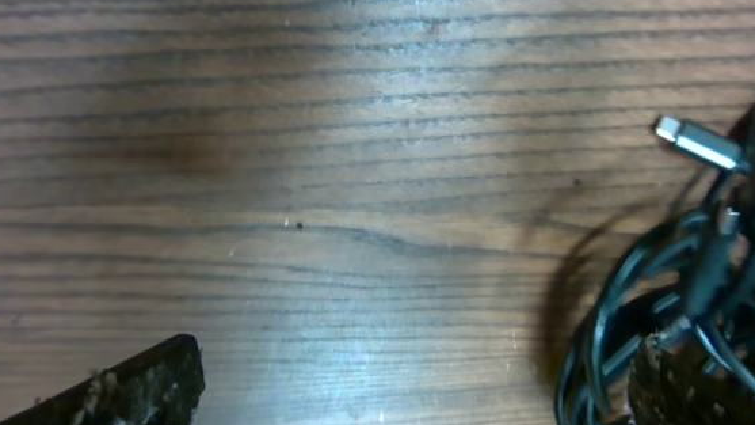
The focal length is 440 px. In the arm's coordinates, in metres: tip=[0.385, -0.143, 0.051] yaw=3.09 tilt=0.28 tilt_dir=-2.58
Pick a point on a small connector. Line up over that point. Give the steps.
Small connector: pixel (693, 137)
Where the gripper would land: (379, 257)
Gap right in the picture ~ 0.117 m
Gap up in the picture ~ 0.039 m
Picture right, in the arm's axes = (cos(yaw), sin(yaw)) = (cos(3.09), sin(3.09)) = (-0.999, 0.052)
Picture up, in the arm's axes = (-sin(yaw), cos(yaw)) = (-0.052, -0.999)
Move = gap right * picture right + gap up * picture up = 0.117 * (-0.999, 0.052) + 0.039 * (-0.052, -0.999) = (-0.119, -0.033) m
Target = tip + move = (0.385, -0.143) + (-0.119, -0.033) = (0.266, -0.176) m
Distance to move = sqrt((-0.119)**2 + (-0.033)**2) = 0.123 m
Lined up before the move (within 0.02 m)? 0.123 >= 0.02, so no
